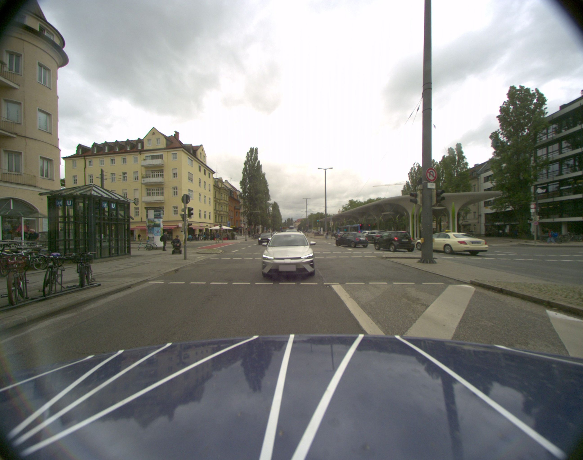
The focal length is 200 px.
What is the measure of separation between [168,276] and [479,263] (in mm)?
14087

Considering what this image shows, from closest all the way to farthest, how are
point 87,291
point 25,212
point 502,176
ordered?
point 87,291
point 25,212
point 502,176

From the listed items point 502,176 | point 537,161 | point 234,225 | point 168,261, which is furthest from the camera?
point 234,225

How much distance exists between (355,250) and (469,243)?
743 cm

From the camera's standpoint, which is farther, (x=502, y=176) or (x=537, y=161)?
(x=502, y=176)

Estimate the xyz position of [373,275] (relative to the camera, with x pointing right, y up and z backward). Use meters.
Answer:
(2.91, -1.56, -7.38)

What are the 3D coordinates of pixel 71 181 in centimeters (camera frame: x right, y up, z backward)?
(-4648, 1071, -4311)

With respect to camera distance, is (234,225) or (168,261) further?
(234,225)

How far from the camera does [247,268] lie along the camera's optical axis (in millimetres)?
9633

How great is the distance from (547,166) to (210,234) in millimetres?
62768

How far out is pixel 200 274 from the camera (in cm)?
849

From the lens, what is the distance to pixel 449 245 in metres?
13.2

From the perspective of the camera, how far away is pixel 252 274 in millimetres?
8204

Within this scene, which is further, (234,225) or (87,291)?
(234,225)

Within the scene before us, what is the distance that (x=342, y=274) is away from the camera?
7.76m

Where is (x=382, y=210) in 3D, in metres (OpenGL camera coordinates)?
(20.77, 5.00, -47.34)

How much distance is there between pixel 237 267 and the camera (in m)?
9.84

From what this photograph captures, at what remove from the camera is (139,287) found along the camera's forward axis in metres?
6.61

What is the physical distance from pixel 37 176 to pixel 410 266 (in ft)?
87.9

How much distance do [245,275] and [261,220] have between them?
70.6 meters

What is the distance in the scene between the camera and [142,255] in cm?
1499

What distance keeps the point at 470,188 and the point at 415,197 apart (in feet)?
201

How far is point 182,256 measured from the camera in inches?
574
